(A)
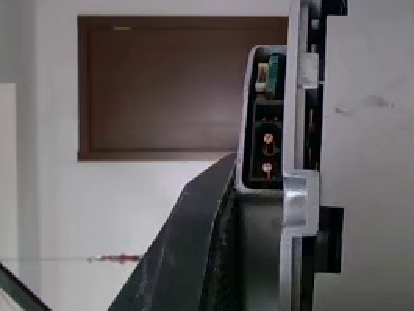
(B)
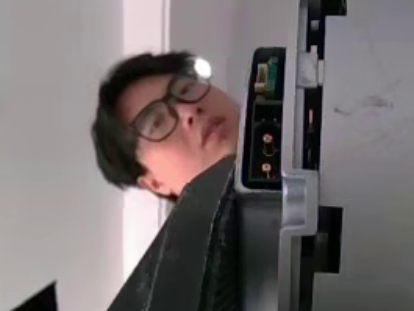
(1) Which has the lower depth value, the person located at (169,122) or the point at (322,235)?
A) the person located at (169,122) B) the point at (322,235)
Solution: B
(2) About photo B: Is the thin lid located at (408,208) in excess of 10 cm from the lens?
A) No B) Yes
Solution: A
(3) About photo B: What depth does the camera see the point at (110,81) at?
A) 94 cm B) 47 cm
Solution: A
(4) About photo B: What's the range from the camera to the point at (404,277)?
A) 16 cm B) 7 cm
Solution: B
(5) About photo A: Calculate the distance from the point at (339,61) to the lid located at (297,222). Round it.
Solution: 2 cm
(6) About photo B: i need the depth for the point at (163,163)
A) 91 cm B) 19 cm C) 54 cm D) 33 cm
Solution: A
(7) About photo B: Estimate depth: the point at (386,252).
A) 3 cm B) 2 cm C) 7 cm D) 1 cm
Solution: C
